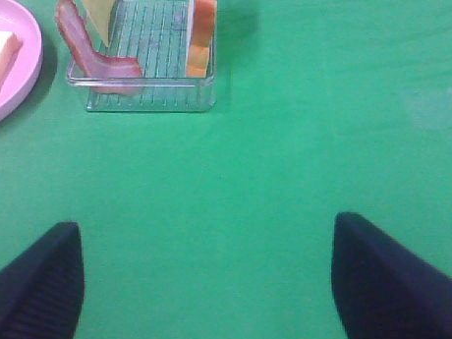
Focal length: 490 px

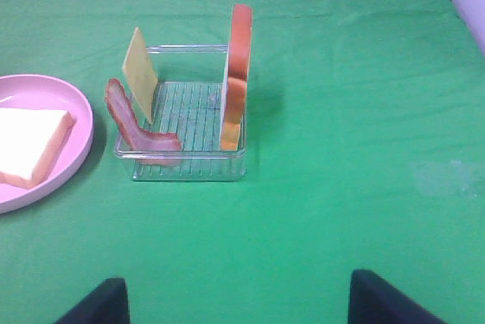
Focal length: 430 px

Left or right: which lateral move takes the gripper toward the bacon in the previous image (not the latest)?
Left.

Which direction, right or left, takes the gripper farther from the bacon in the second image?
Right.

